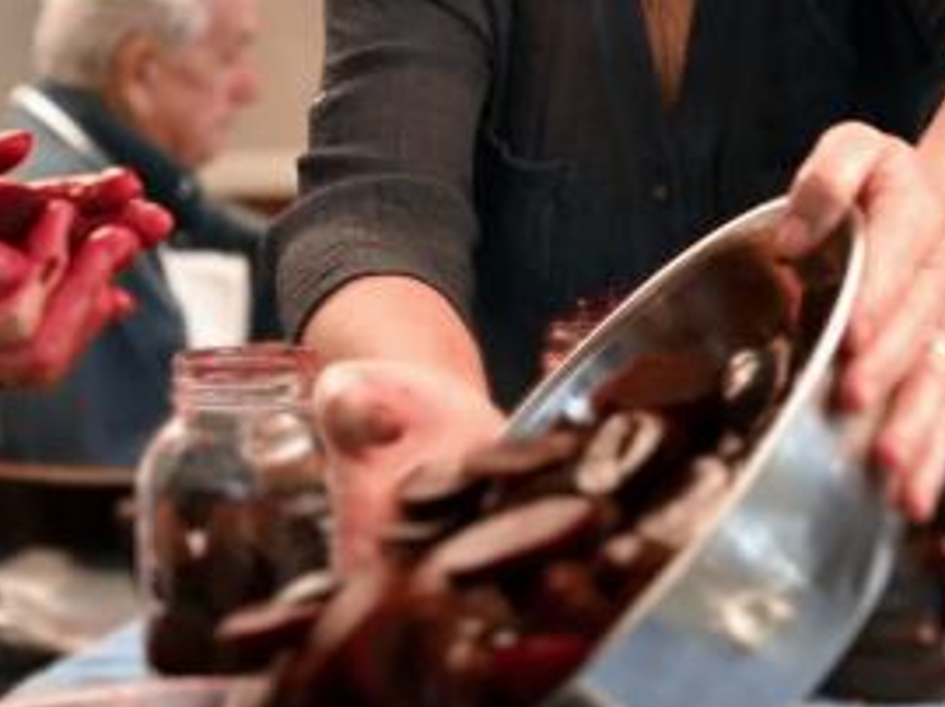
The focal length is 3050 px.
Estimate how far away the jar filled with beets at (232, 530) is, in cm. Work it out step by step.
Opposite edges: (211, 348), (232, 673)
Physical size ≈ 14.7 cm
Apparent size = √((232 − 211)² + (673 − 348)²) = 326 px
Distance = focal length × physical size ÷ apparent size = 3050 × 14.7 ÷ 326 = 137.5 cm
